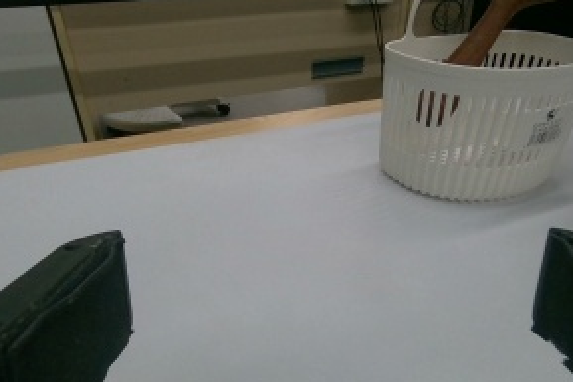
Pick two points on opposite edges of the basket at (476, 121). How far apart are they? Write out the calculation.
Real span ≈ 13.9 cm
Edge pixels: (386, 72), (564, 140)
Apparent span = √((564 − 386)² + (140 − 72)²) = 191 px
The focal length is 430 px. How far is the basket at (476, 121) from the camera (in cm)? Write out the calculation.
Distance = focal length × real span ÷ apparent span = 430 × 13.9 ÷ 191 = 31.3 cm
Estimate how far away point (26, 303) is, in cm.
6.3
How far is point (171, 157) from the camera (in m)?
0.400
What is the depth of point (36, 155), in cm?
45.6
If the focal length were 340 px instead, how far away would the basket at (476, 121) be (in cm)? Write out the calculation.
Distance = focal length × real span ÷ apparent span = 340 × 13.9 ÷ 191 = 24.7 cm
